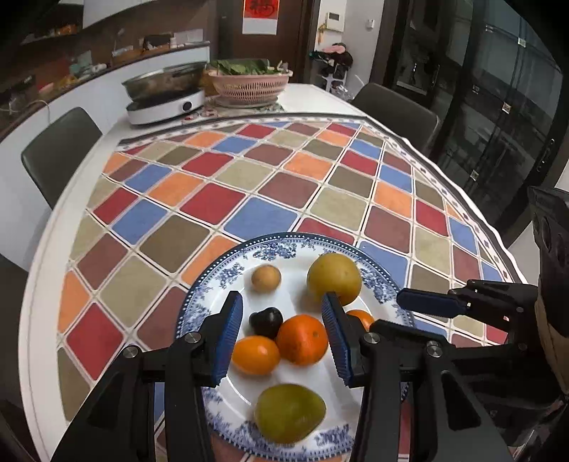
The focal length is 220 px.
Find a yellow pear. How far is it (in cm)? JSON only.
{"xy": [334, 278], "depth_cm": 16.9}
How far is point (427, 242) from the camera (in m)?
0.263
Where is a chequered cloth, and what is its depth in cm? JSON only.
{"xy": [249, 185], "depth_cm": 30.3}
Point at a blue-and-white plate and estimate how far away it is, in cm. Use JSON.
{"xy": [199, 309], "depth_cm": 17.6}
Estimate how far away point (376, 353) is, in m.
0.067
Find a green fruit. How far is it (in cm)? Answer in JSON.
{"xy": [290, 412], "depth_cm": 10.2}
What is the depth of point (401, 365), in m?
0.065
